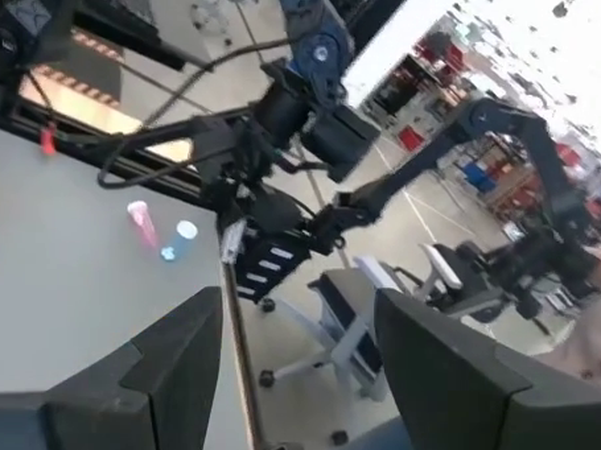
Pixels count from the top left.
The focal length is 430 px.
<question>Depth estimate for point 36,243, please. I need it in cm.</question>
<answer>Roughly 45.5 cm.</answer>
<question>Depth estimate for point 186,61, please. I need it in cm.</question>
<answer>Roughly 96.4 cm.</answer>
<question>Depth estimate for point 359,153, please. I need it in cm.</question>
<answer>Roughly 48.8 cm.</answer>
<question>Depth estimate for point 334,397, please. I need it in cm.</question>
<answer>Roughly 191.6 cm.</answer>
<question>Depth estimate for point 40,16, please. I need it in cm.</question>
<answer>Roughly 45.2 cm.</answer>
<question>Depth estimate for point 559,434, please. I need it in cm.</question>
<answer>Roughly 5.1 cm.</answer>
